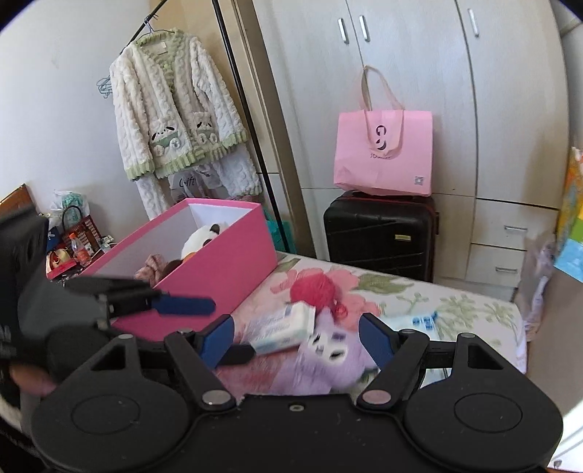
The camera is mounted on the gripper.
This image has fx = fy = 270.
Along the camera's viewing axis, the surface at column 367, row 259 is 86.2 centimeters out.
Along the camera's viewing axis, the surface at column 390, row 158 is 72.9 centimeters out.
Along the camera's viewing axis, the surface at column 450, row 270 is 97.4 centimeters out.
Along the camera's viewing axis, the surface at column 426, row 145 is 65.4 centimeters out.
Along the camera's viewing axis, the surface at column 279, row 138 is 119.1 centimeters out.
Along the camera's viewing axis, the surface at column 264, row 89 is 104.7 centimeters out.
